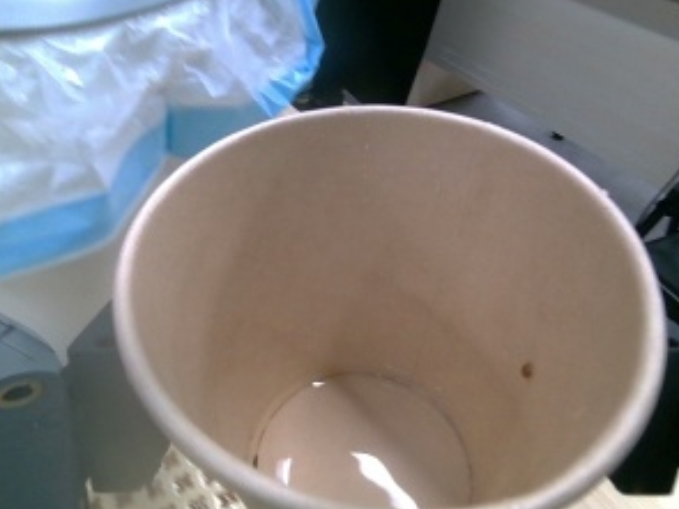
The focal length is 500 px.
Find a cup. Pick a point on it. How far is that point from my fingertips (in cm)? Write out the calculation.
Where the fingertips would meet: pixel (354, 284), depth ≈ 11.2 cm
Cup: pixel (403, 266), depth ≈ 12.0 cm
Ahead = object depth - fingertip depth = 12.0 - 11.2 = 0.8 cm
Right of the fingertips ≈ 1.3 cm
Down from the fingertips ≈ -0.4 cm
Total distance = sqrt(ahead^2 + right^2 + down^2) = sqrt(0.8^2 + 1.3^2 + (-0.4)^2) = 1.6 cm
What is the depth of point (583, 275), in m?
0.079
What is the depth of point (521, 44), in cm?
148.7
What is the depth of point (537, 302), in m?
0.091
